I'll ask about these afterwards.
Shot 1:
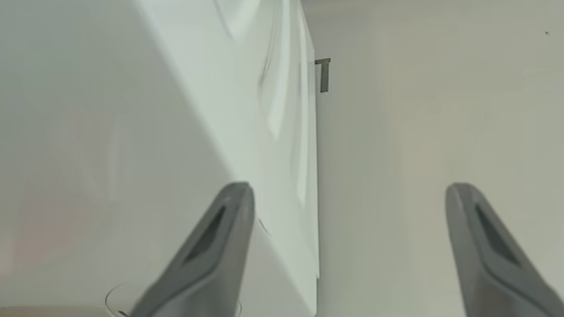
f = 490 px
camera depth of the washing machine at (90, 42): 0.213 meters
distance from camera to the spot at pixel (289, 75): 0.468 meters
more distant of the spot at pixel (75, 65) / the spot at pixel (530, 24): The spot at pixel (530, 24)
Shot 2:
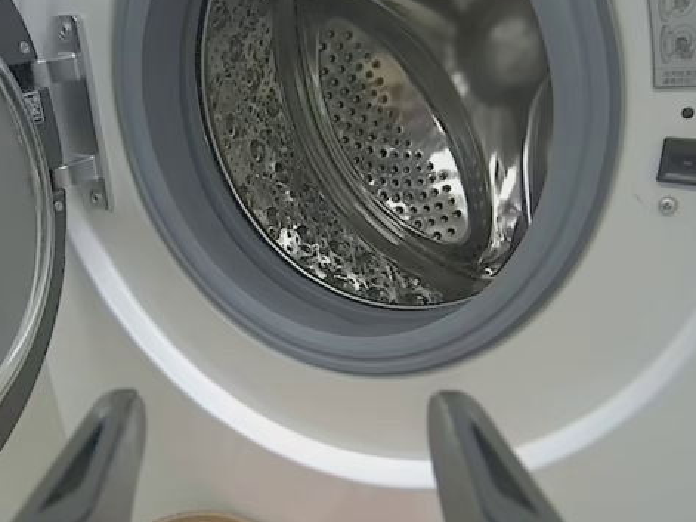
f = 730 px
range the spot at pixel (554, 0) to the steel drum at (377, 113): 0.438 meters
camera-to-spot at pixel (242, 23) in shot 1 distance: 0.339 meters
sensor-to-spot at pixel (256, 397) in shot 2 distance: 0.512 meters
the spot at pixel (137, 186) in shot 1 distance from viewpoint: 0.282 meters
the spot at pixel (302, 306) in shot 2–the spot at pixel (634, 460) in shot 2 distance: 0.220 meters
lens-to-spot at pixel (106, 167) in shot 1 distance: 0.270 meters
